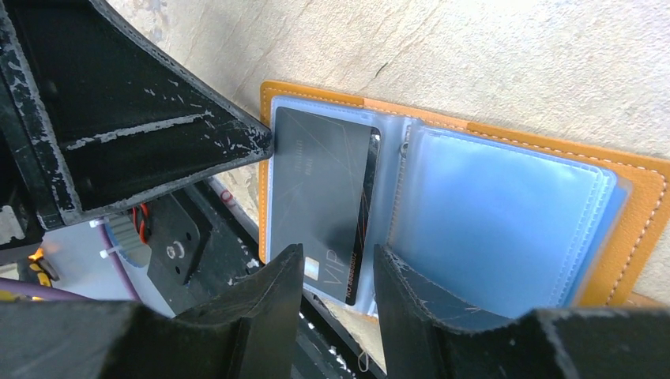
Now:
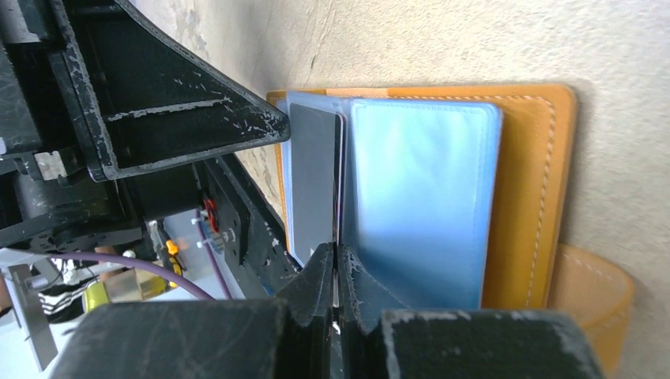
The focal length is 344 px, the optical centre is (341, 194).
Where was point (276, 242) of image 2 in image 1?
[254, 262]
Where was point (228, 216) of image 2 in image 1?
[174, 227]
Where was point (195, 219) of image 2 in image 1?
[97, 222]
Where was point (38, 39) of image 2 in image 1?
out of view
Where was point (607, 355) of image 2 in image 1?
out of view
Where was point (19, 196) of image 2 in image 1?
out of view
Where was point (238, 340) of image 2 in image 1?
on the gripper
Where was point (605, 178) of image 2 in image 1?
out of view
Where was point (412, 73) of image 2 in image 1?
[546, 114]
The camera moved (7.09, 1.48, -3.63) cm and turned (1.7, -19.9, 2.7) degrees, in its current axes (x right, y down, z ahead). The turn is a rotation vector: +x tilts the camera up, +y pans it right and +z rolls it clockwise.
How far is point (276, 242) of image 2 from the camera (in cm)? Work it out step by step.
Match in image 1: (254, 262)
Lens distortion: small
With the camera's turn undone = (254, 262) rotated by (-1.7, 19.9, -2.7) degrees = (379, 272)
Shift in x = 379 − 276 = 103 px
Pixels from centre = 379 − 341 = 38 px
Depth = (focal length × move right − pixels from centre × move ahead) ÷ shift = (344 × 7.09 − 38 × (-3.63)) ÷ 103 = (2438.96 − (-137.94)) ÷ 103 = 2576.9 ÷ 103 = 25.0 cm
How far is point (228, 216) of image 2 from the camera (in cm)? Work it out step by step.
Match in image 1: (174, 227)
Lens distortion: small
With the camera's turn undone = (174, 227) rotated by (-1.7, 19.9, -2.7) degrees = (306, 238)
Shift in x = 306 − 228 = 78 px
Pixels from centre = 306 − 341 = -35 px
Depth = (focal length × move right − pixels from centre × move ahead) ÷ shift = (344 × 7.09 − (-35) × (-3.63)) ÷ 78 = (2438.96 − 127.05) ÷ 78 = 2311.91 ÷ 78 = 29.6 cm
